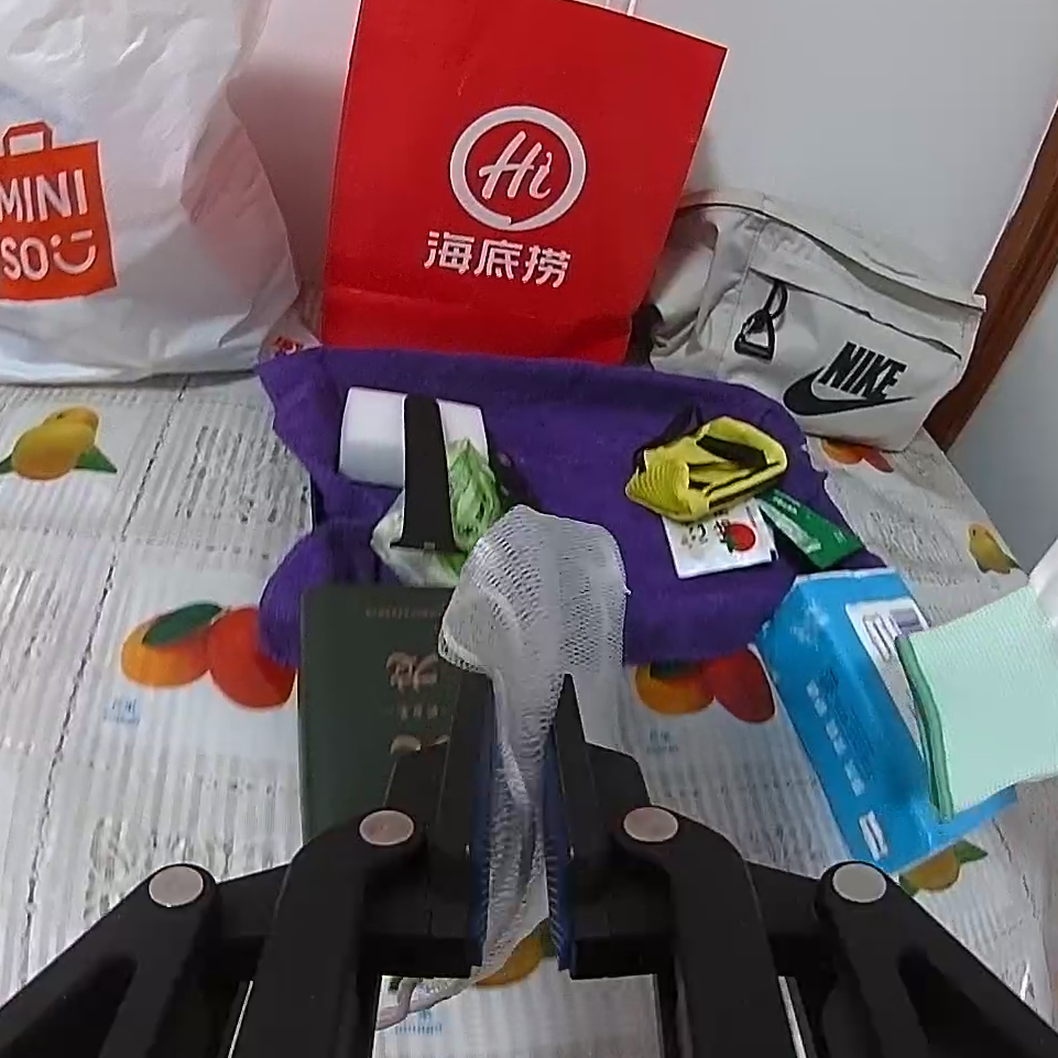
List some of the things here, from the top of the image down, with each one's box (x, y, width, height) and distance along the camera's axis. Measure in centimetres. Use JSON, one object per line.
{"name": "white waist bag", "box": [651, 190, 333, 260], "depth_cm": 48.1}
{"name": "green packet", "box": [756, 489, 107, 82], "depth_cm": 37.8}
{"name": "blue tissue pack", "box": [756, 569, 259, 305], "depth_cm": 30.3}
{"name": "dark green book", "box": [298, 585, 163, 253], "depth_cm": 22.4}

